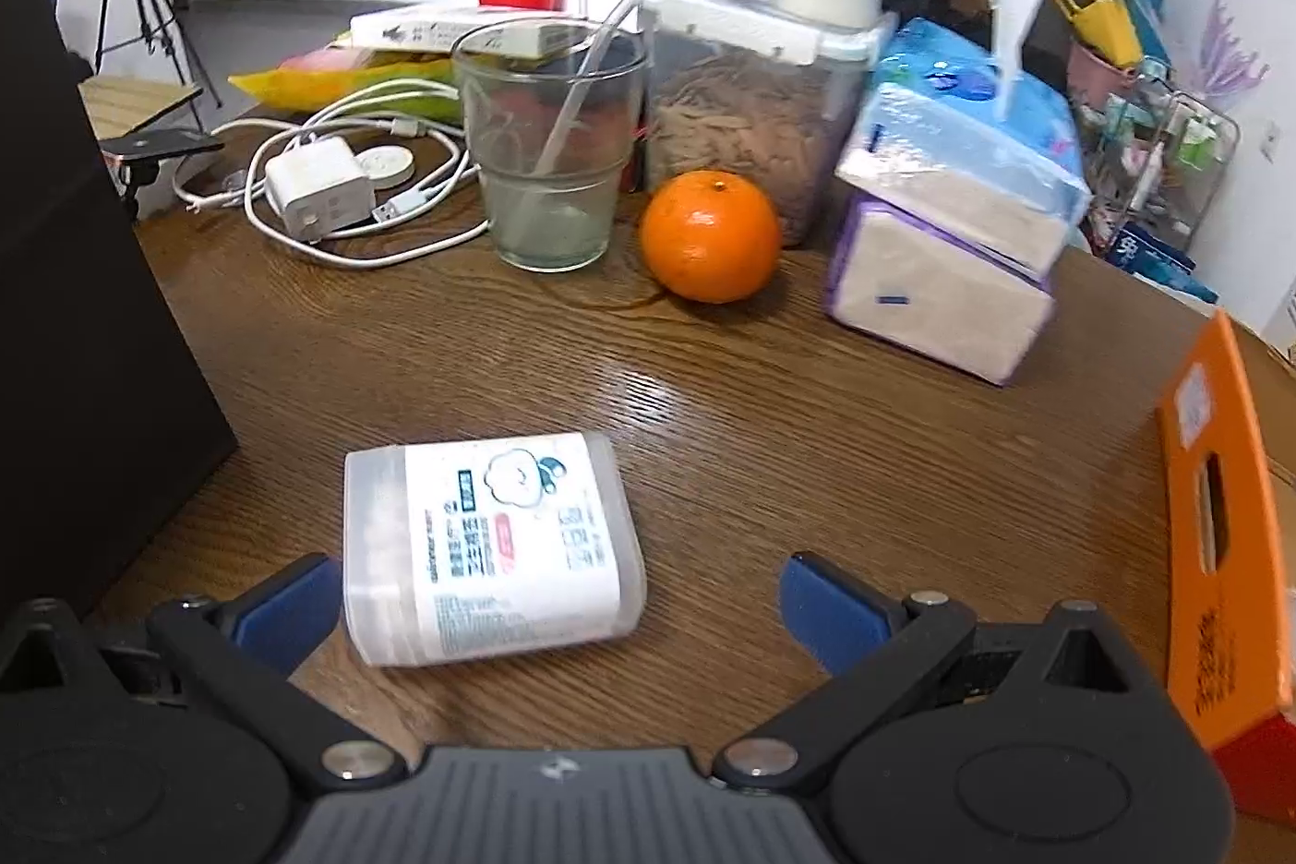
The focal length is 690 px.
Of the plastic box located at (488, 546) and the table located at (798, 438), the one in front from the camera's view is the plastic box.
The distance of the orange located at (710, 235) from the plastic box located at (488, 546) is about 6.7 in.
From the image, the width of the orange located at (710, 235) is estimated at 2.6 in.
